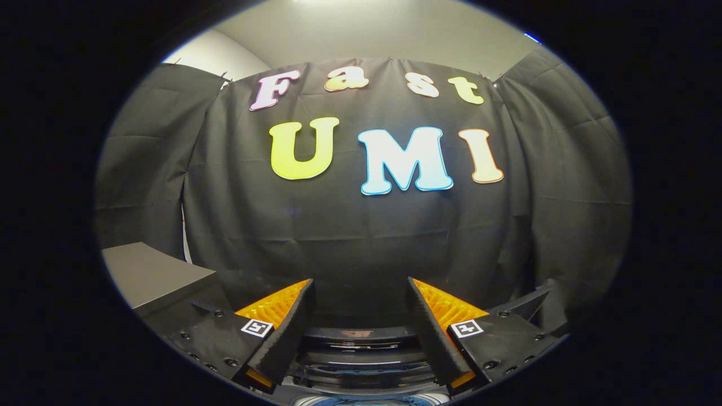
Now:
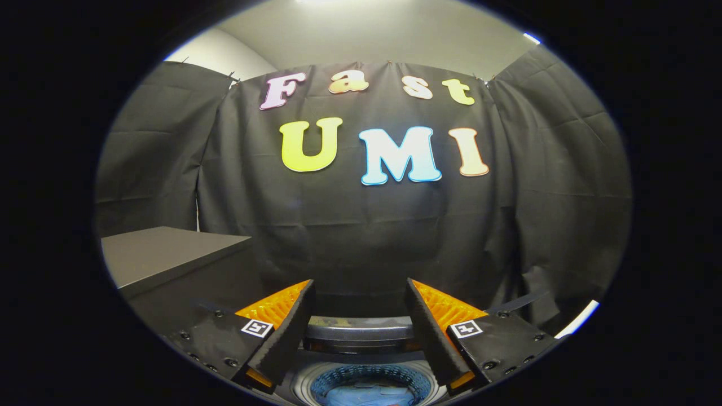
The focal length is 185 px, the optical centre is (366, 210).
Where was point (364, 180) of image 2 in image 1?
[364, 189]
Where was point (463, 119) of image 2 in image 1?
[473, 119]
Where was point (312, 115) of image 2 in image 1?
[306, 115]
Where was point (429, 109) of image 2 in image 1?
[436, 108]
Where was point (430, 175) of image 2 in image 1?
[440, 183]
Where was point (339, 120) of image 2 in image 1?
[336, 121]
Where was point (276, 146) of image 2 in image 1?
[265, 151]
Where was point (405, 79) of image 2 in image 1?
[408, 75]
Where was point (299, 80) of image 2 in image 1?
[292, 78]
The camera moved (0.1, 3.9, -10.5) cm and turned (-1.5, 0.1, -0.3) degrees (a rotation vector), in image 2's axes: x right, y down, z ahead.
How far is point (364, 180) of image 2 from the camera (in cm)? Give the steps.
In image 1: (364, 189)
Lens distortion: small
With the camera's turn undone = (364, 189) rotated by (1.5, -0.1, 0.3) degrees = (364, 184)
Shift in y = 184 - 180 = 4 px, too small to triangulate
Estimated depth ≈ 77.7 cm
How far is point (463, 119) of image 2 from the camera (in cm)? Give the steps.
In image 1: (473, 119)
Lens distortion: too large to triangulate
Estimated depth ≈ 77.5 cm
